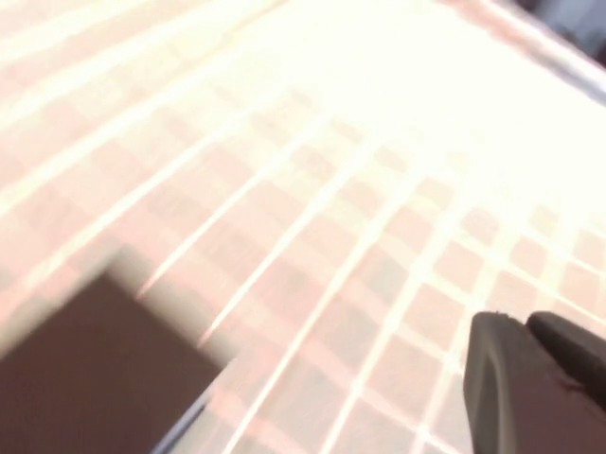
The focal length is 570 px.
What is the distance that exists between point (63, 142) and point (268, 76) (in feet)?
0.53

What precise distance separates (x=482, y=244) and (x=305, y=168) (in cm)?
13.1

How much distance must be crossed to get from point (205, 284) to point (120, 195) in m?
0.07

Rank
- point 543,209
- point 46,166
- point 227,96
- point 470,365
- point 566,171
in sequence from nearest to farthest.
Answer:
1. point 470,365
2. point 46,166
3. point 227,96
4. point 543,209
5. point 566,171

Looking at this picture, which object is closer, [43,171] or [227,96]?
[43,171]

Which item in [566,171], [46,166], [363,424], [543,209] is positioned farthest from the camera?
[566,171]

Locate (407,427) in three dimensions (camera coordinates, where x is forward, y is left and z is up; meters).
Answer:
(0.286, -0.054, -0.096)

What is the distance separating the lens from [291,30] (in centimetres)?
47.0

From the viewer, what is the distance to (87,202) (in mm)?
304

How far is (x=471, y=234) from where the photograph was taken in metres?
0.39

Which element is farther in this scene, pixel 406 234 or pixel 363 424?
pixel 406 234

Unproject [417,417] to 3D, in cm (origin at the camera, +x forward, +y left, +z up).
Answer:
(29.2, -6.0, -9.3)

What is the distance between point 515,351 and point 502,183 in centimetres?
37.3

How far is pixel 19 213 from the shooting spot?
0.943 feet

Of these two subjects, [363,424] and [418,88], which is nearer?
[363,424]

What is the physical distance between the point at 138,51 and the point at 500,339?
0.35 metres

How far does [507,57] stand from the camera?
58.0cm

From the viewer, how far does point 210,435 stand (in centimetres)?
25.4

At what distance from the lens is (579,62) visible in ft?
2.05

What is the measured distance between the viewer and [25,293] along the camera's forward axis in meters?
0.27

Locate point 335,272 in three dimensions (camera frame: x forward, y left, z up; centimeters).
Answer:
(33.3, -2.1, -2.2)

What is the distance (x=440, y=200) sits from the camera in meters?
0.41

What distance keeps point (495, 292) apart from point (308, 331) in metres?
0.14
